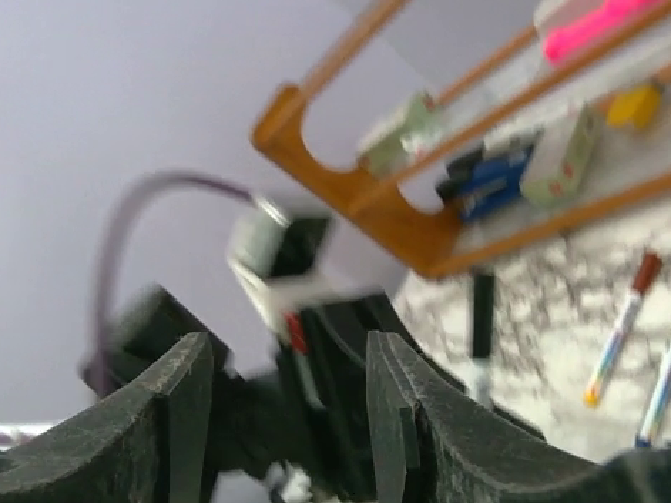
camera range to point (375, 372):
13.3 cm
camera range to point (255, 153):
88.0 cm
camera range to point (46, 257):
75.6 cm
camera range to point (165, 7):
85.3 cm
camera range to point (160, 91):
83.7 cm
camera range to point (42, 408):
73.3 cm
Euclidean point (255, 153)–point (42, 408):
43.5 cm
